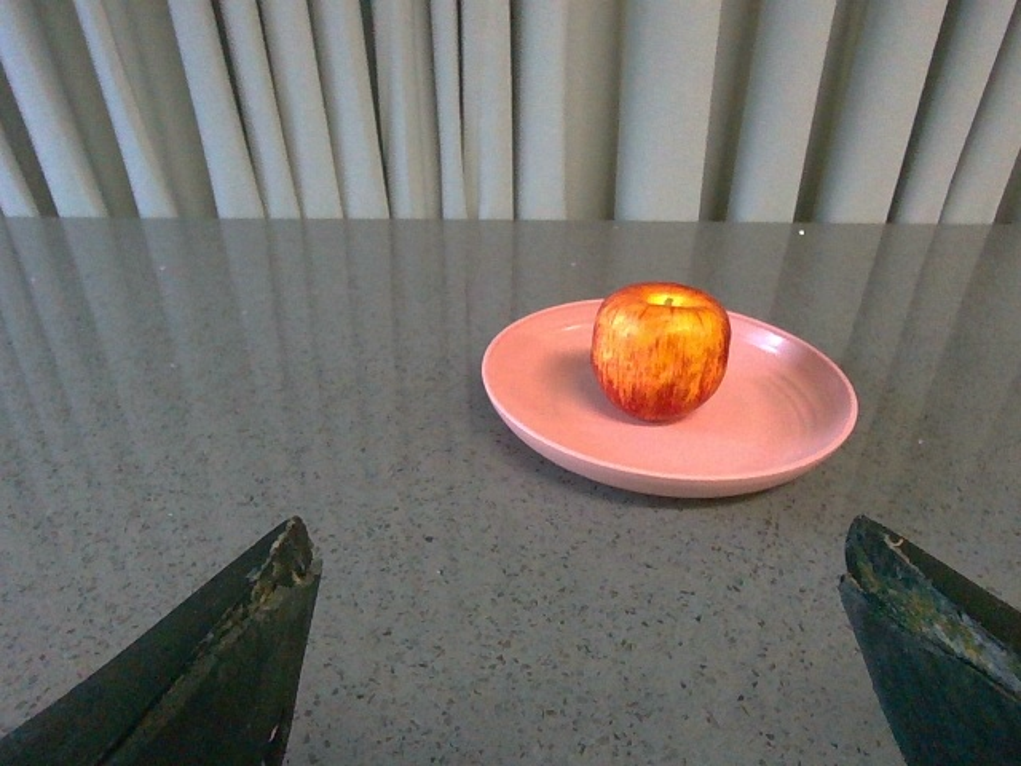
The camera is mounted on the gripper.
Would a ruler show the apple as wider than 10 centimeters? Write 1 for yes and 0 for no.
0
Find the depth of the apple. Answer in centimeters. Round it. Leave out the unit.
30
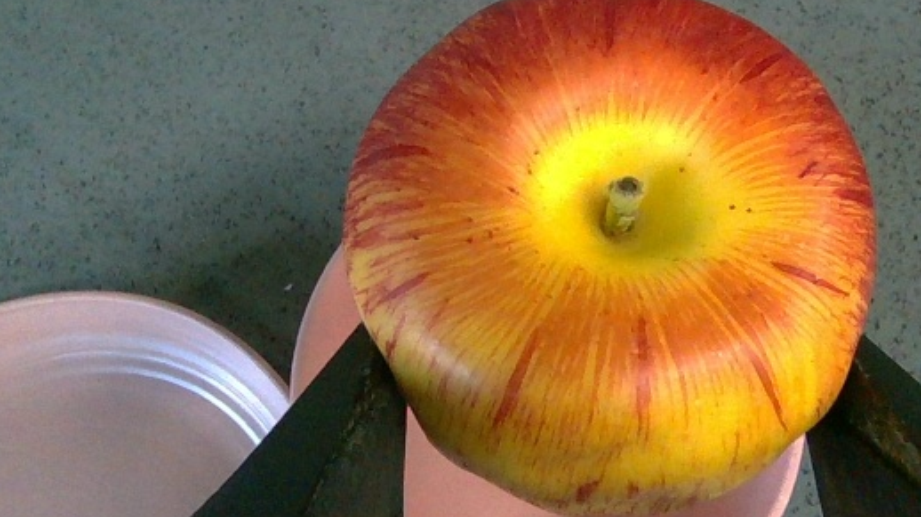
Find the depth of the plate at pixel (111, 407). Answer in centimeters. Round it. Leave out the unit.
23
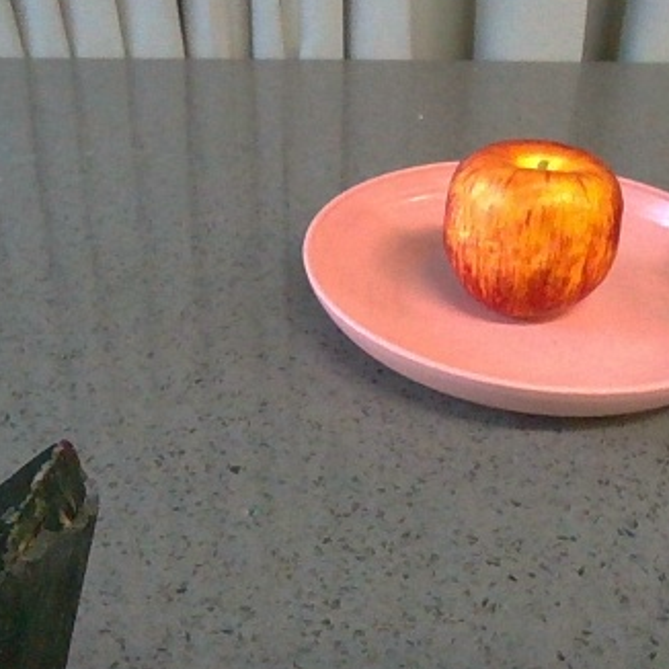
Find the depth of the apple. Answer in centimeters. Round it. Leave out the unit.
30
